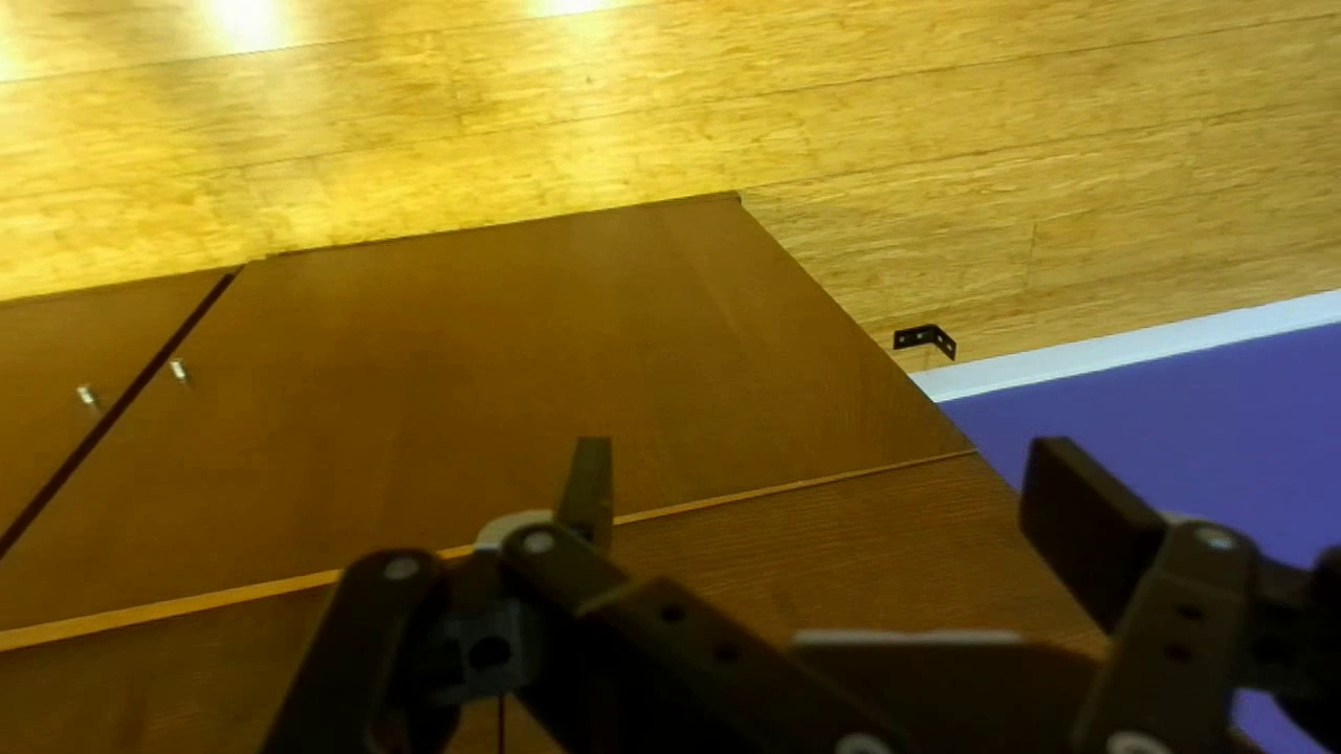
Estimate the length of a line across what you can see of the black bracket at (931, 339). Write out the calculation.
Physical size ≈ 12.9 cm
Edge pixels: (894, 333), (957, 344)
Apparent size = √((957 − 894)² + (344 − 333)²) = 64 px
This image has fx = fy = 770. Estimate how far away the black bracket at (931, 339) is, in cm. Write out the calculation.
Depth = focal length × physical size ÷ apparent size = 770 × 12.9 ÷ 64 = 155.2 cm
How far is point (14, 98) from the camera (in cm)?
97.5
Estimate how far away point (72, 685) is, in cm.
44.8
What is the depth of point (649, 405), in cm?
66.4
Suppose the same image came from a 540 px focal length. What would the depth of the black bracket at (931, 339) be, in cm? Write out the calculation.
Depth = focal length × physical size ÷ apparent size = 540 × 12.9 ÷ 64 = 108.8 cm
